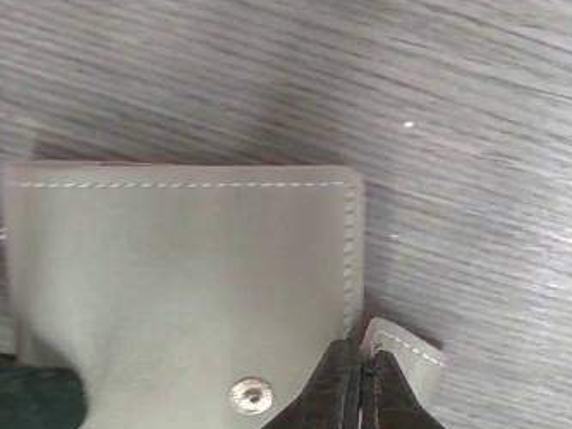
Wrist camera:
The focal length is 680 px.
**Question:** How much distance separates the camera from the spot at <78, 426>?
A) 0.344 meters B) 0.157 meters C) 0.750 meters
**Answer:** B

**Question:** What is the true 3D distance from the spot at <316, 148> to the spot at <165, 314>?
A) 0.050 meters B) 0.023 meters
**Answer:** A

**Question:** What's the depth to the spot at <165, 314>?
A) 0.264 meters B) 0.088 meters C) 0.153 meters
**Answer:** C

**Question:** If I'm looking through this camera, how far away is the spot at <414, 215>?
A) 0.086 meters B) 0.155 meters
**Answer:** B

**Question:** What's the distance between the spot at <414, 215> and the spot at <78, 426>?
A) 0.140 meters B) 0.092 meters
**Answer:** B

**Question:** what is distance between the spot at <237, 217> and the spot at <253, 84>
A) 0.030 meters B) 0.065 meters
**Answer:** A

